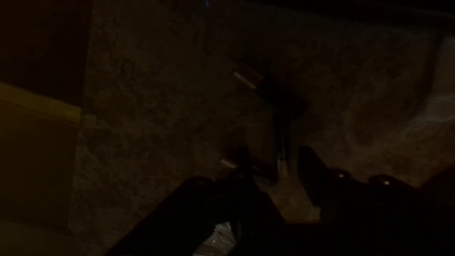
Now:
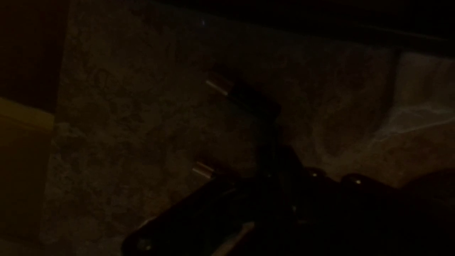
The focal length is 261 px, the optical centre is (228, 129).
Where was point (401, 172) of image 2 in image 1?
[434, 162]
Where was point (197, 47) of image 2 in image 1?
[226, 35]
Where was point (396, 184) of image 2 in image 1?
[428, 173]
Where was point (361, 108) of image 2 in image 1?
[396, 96]
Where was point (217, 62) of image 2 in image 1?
[246, 51]
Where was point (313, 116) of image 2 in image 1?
[345, 105]
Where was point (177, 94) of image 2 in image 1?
[204, 84]
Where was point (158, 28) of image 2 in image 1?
[185, 16]
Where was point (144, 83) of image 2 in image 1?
[171, 74]
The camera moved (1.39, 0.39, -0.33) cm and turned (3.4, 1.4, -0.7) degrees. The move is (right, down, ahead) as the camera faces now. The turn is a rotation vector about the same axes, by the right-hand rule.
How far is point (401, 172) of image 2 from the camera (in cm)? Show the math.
Match in image 1: (434, 162)
Lens distortion: small
Corrected for the turn = (434, 162) rotated by (-3.4, -1.4, 0.7) degrees = (425, 180)
Disparity in x = 425 - 401 = 24 px
Pixels from centre = 425 - 228 = 197 px
Depth = (focal length * move right - pixels from centre * move ahead) / disparity = (261 * 1.39 - 197 * (-0.33)) / 24 = (362.79 - (-65.01)) / 24 = 427.8 / 24 = 17.8 cm
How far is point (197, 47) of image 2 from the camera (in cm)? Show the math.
Match in image 1: (226, 35)
Lens distortion: small
Corrected for the turn = (226, 35) rotated by (-3.4, -1.4, 0.7) degrees = (221, 52)
Disparity in x = 221 - 197 = 24 px
Pixels from centre = 221 - 228 = -7 px
Depth = (focal length * move right - pixels from centre * move ahead) / disparity = (261 * 1.39 - (-7) * (-0.33)) / 24 = (362.79 - 2.31) / 24 = 360.48 / 24 = 15.0 cm
